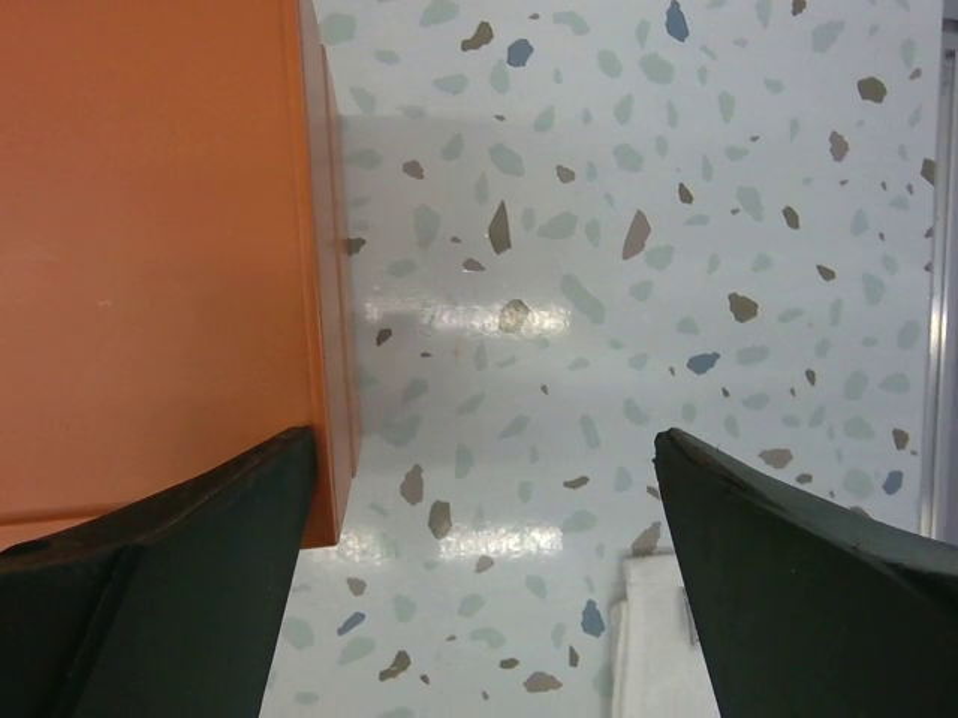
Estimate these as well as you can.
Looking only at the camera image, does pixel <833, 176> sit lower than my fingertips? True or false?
false
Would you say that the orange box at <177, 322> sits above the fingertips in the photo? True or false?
true
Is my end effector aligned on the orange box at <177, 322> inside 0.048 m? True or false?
false
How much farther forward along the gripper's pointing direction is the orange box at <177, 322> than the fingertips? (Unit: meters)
about 0.022 m
